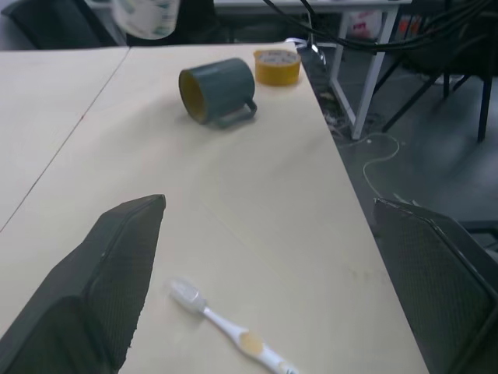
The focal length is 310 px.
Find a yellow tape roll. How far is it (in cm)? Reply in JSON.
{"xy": [278, 65], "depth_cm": 57.0}
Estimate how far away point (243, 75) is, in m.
0.459
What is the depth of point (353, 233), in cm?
32.9
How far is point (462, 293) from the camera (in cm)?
6.3
